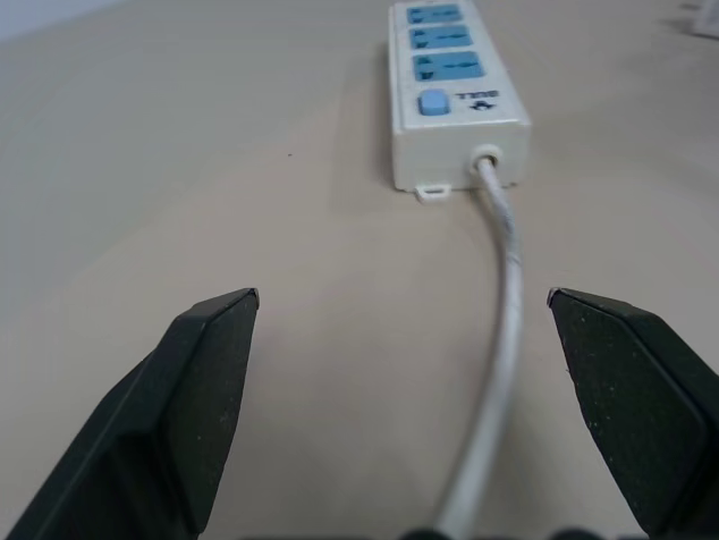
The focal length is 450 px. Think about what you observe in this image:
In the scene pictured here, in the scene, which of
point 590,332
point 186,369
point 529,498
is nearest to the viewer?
point 186,369

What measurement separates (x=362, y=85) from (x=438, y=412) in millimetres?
229

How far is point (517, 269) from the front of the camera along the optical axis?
0.164 meters

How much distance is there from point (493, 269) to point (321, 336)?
0.225ft

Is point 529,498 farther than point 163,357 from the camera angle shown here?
Yes

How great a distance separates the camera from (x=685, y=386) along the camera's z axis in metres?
0.062

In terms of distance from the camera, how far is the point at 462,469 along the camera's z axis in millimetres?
117

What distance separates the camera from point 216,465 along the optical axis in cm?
7.5

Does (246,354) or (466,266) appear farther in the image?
(466,266)

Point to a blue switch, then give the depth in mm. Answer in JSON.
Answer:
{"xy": [431, 106], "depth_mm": 182}

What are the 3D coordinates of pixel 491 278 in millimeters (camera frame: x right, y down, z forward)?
(48, 3, 163)

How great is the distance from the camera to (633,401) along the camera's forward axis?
0.236 feet

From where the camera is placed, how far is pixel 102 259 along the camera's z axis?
196 mm

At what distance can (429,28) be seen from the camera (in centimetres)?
24.6

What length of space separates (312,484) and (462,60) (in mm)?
195

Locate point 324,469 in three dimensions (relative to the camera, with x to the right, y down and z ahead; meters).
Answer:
(-0.009, 0.054, 0.120)

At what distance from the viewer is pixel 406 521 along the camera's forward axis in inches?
4.37

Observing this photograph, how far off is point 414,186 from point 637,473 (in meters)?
0.152
